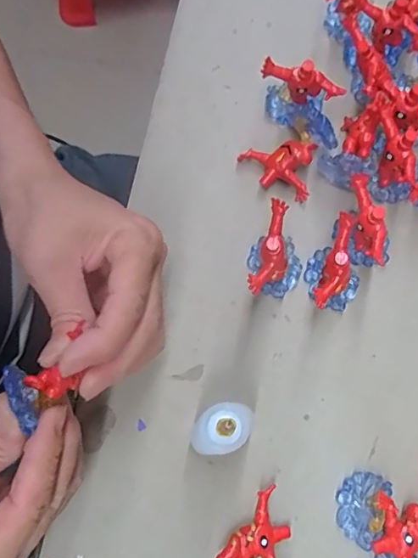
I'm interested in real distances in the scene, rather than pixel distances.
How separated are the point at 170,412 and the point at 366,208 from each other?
6.27 inches

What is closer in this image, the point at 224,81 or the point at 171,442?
the point at 171,442

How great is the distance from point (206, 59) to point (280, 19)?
61 millimetres

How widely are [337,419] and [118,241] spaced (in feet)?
0.52

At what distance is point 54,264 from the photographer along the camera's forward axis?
233mm

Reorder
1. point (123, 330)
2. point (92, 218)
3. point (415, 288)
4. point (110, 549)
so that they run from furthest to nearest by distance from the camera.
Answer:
1. point (415, 288)
2. point (110, 549)
3. point (92, 218)
4. point (123, 330)

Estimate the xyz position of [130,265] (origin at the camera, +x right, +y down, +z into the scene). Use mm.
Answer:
(-35, -6, 227)

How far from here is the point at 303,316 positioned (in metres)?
0.30

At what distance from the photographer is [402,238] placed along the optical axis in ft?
1.03

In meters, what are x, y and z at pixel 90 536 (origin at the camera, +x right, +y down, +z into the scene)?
(-0.065, 0.140, 0.268)

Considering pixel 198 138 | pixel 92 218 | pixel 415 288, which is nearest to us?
pixel 92 218

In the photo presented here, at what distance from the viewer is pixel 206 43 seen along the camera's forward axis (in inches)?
13.88

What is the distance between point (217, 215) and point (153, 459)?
15.3 cm

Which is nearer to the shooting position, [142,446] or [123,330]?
[123,330]

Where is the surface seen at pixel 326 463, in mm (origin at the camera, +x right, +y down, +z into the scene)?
(66, 105, 275)

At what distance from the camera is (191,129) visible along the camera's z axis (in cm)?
33.6

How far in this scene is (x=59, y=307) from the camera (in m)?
0.23

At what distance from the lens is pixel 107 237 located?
23.8 centimetres

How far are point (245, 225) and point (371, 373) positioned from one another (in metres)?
0.12

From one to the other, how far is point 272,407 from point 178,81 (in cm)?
22.1

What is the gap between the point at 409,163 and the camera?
283 mm

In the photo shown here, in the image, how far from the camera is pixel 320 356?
0.955ft

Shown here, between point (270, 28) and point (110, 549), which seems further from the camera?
point (270, 28)
